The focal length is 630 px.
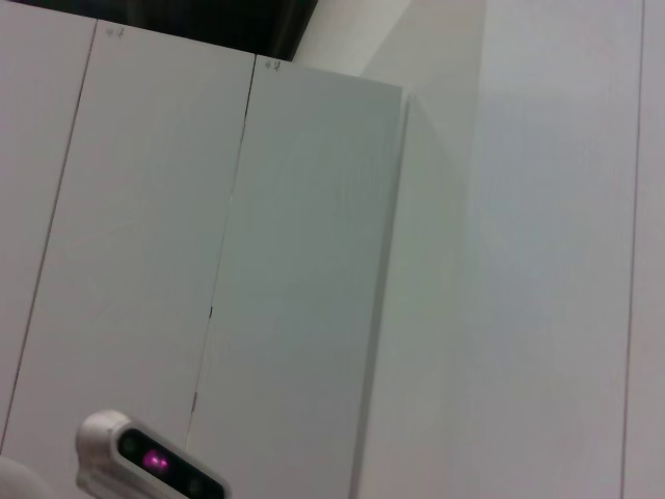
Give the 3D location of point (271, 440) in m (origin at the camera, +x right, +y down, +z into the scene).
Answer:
(-0.135, 0.376, 1.259)

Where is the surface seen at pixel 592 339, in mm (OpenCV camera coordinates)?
(258, 90, 648)

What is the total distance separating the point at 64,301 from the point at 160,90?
1.584 feet

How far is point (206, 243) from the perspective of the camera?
1.32 m

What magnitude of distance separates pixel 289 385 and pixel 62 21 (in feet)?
2.92

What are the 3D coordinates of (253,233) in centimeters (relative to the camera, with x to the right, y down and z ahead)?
(-18.5, -3.9, 134.2)

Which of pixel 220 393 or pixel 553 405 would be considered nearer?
pixel 553 405

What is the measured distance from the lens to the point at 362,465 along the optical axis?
1.27 meters

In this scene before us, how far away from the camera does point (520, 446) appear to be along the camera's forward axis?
736mm

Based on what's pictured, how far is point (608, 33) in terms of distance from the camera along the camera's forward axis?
709 mm

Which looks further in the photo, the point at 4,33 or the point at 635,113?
the point at 4,33

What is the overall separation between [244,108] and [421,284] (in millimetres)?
577

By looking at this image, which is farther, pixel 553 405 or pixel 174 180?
pixel 174 180

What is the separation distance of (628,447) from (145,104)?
1.13 metres

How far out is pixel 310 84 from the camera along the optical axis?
143.3 centimetres

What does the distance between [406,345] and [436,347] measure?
139 millimetres

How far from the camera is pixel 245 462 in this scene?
1.24 metres

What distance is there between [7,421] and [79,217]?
405 millimetres

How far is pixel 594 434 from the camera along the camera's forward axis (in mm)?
622

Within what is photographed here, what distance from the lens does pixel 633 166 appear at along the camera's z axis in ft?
2.08

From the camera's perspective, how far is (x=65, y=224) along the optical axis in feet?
4.12
